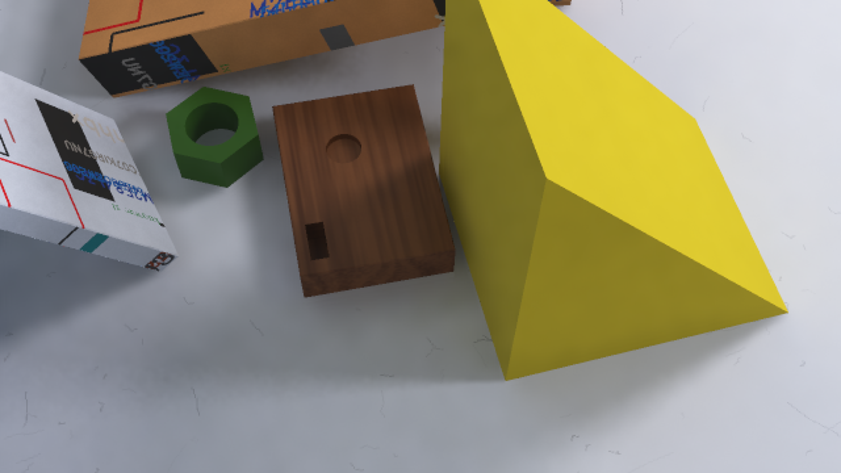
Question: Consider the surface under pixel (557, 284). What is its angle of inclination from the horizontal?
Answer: About 90 degrees

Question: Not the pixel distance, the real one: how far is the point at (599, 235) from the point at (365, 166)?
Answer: About 150 mm

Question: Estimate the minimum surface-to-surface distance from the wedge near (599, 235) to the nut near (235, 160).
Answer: About 82 mm

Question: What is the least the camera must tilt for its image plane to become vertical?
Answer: About 60 degrees

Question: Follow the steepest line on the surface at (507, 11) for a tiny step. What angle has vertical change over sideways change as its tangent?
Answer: About 50 degrees

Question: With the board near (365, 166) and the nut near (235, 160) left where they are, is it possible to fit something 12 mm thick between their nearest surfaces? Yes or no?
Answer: No

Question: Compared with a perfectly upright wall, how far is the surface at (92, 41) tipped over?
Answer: About 73 degrees

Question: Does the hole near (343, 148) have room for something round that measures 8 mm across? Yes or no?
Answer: Yes

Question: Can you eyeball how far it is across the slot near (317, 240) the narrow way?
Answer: About 8 mm

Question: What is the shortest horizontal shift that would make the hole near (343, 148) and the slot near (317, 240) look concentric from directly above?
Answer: About 49 mm

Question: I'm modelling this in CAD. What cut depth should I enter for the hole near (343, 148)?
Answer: About 4 mm

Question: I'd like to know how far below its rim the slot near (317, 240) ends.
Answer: About 13 mm

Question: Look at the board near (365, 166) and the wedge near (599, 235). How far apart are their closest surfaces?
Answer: About 4 mm

